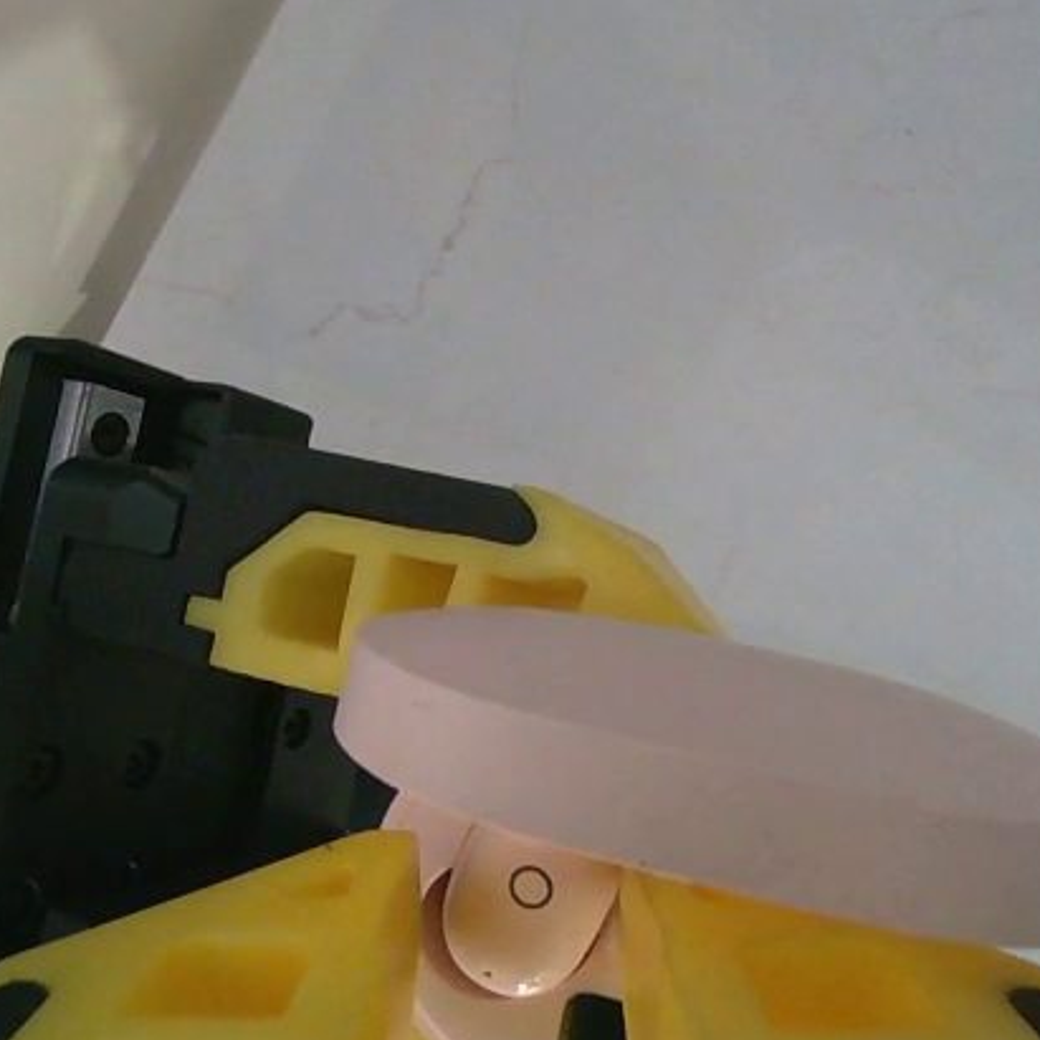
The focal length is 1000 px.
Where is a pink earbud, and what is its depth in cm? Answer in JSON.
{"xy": [525, 917], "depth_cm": 9.7}
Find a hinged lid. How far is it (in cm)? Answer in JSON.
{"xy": [714, 780], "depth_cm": 6.0}
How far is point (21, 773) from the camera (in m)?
0.12
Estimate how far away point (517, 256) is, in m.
0.48
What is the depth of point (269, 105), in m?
0.58
